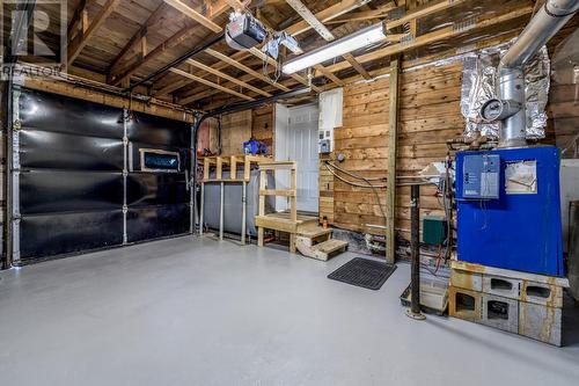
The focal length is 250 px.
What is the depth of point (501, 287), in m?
1.998
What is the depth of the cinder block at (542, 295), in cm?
184.9
